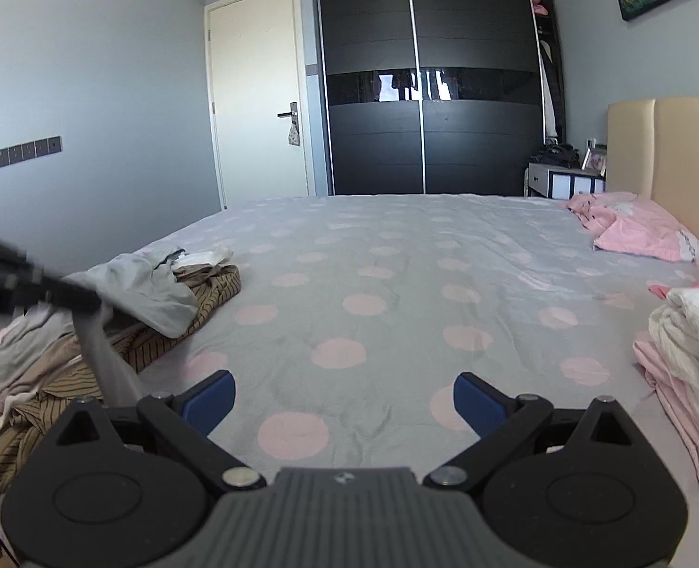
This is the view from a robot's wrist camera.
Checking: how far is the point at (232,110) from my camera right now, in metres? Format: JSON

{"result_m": 2.49}

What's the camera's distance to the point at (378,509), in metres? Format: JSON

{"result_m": 0.05}

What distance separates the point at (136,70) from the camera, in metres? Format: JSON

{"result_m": 1.67}

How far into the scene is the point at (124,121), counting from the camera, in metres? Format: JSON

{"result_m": 1.68}

